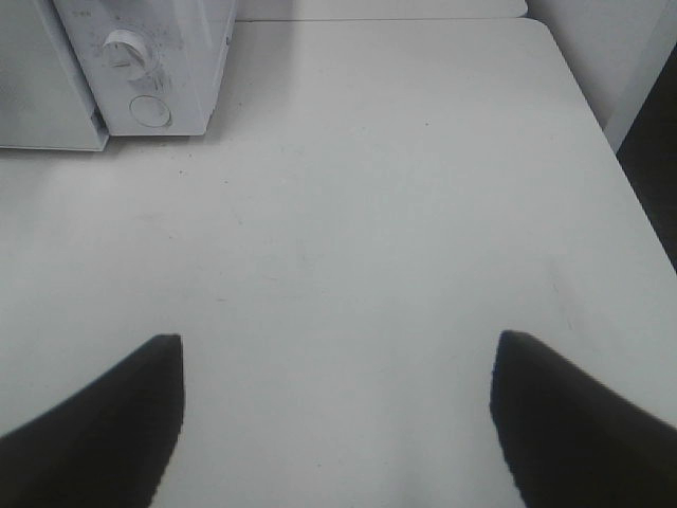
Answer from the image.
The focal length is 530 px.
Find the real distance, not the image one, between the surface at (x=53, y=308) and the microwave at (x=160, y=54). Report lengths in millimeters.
224 mm.
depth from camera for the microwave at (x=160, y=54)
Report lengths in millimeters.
450 mm.
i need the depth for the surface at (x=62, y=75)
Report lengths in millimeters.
466 mm.
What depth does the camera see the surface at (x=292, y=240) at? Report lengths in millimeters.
452 mm.
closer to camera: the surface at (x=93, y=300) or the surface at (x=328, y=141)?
The surface at (x=93, y=300).
